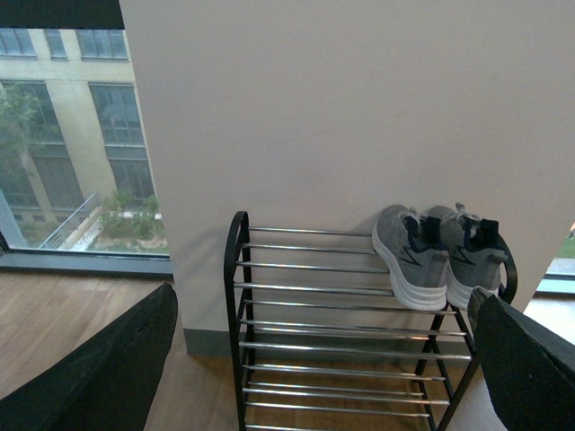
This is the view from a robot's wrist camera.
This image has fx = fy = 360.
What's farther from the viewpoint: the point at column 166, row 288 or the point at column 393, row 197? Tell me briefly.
The point at column 393, row 197 sits farther back.
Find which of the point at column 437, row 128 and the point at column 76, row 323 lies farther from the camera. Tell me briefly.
The point at column 76, row 323 is deeper.
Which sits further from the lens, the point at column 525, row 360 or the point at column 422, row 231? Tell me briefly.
The more distant is the point at column 422, row 231.
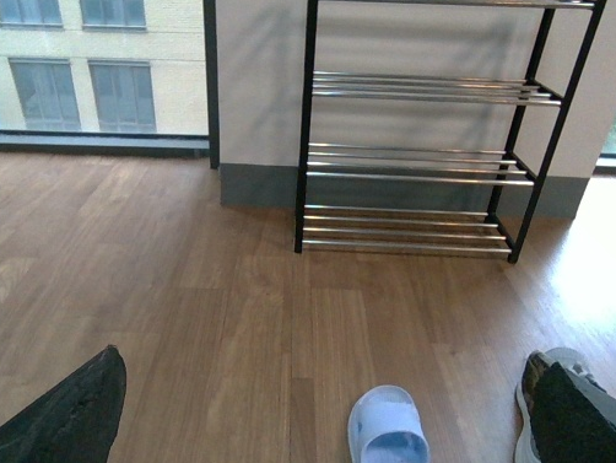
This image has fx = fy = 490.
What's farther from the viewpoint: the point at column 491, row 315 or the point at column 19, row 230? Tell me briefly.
The point at column 19, row 230 sits farther back.
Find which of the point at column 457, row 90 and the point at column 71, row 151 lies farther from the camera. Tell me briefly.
The point at column 71, row 151 is deeper.
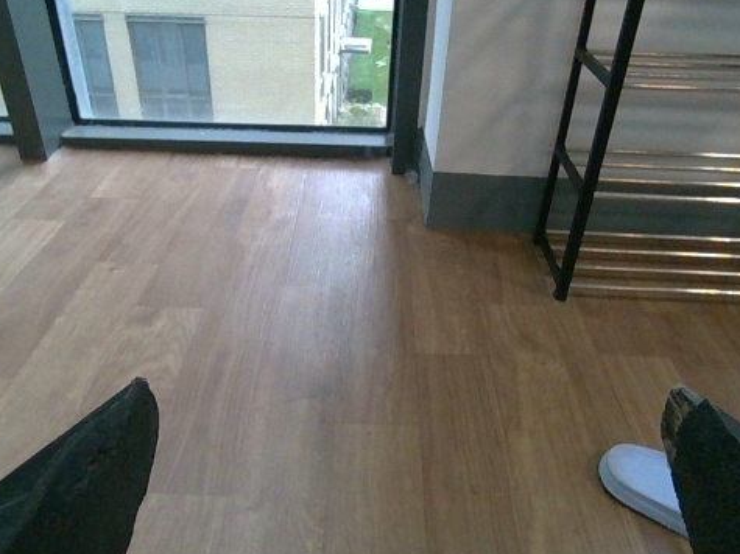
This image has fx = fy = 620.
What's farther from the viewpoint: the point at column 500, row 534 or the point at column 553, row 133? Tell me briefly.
The point at column 553, row 133 sits farther back.
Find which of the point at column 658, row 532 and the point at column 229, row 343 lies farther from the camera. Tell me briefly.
The point at column 229, row 343 is deeper.
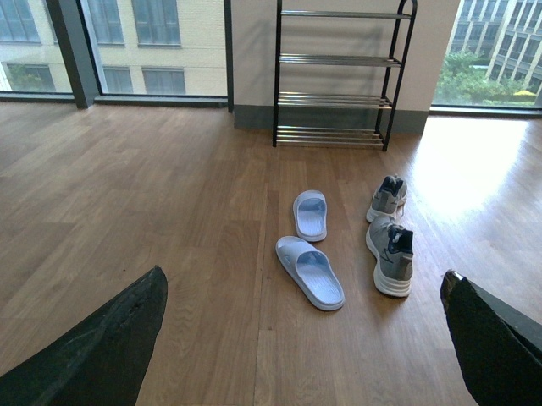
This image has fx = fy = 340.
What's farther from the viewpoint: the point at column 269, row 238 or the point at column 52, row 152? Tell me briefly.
The point at column 52, row 152 sits farther back.
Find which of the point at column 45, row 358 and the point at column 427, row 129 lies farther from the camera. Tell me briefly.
The point at column 427, row 129 is deeper.
